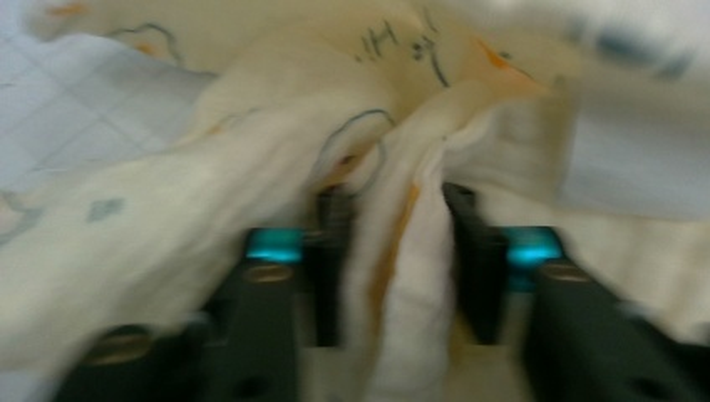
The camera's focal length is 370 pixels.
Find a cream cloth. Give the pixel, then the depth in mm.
(394,277), 86 millimeters
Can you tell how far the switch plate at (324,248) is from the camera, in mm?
not in frame
